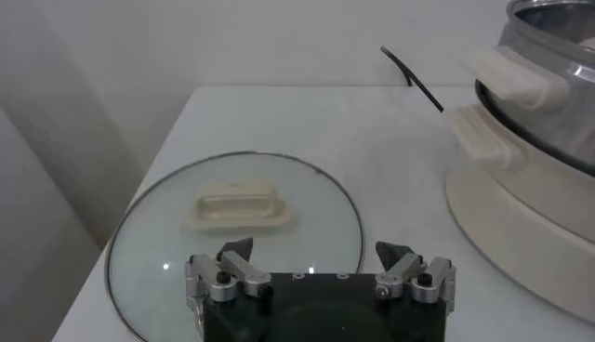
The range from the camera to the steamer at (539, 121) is 0.244 m.
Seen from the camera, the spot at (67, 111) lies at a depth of 0.661 m.
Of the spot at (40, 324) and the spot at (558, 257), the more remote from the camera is the spot at (40, 324).
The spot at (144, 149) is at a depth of 0.732 m.
